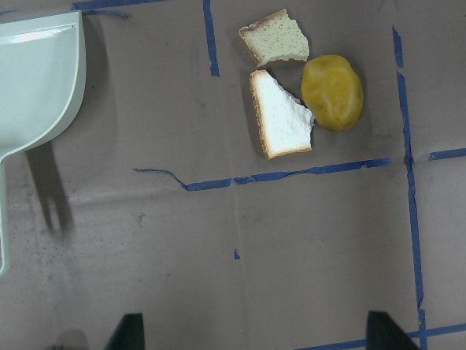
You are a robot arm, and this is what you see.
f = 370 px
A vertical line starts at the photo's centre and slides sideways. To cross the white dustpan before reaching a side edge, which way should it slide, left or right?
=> Left.
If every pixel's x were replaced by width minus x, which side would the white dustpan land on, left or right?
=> Right.
